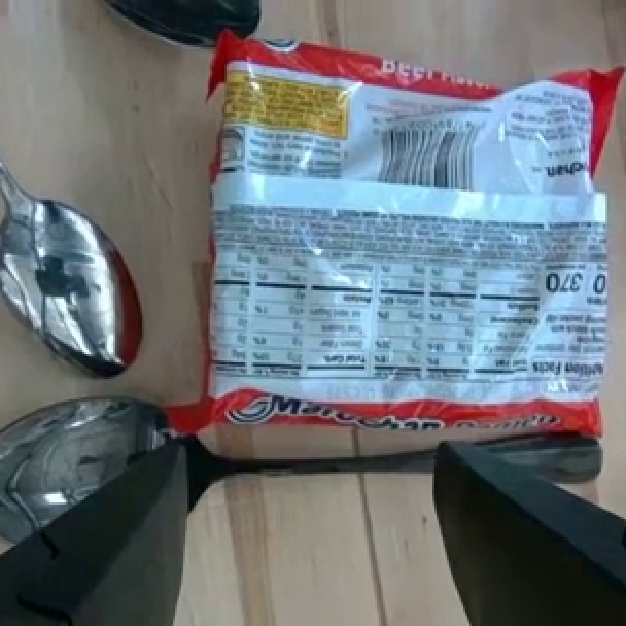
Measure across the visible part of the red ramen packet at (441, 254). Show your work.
Physical span ≈ 11.6 cm
Edges: (212, 234), (606, 269)
Apparent span = √((606 − 212)² + (269 − 234)²) = 396 px
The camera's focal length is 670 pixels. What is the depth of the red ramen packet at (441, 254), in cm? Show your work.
Depth = focal length × physical span ÷ apparent span = 670 × 11.6 ÷ 396 = 19.6 cm
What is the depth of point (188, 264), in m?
0.21
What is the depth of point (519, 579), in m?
0.09
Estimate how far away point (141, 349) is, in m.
0.20
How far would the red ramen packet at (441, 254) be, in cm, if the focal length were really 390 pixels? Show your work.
Depth = focal length × physical span ÷ apparent span = 390 × 11.6 ÷ 396 = 11.4 cm
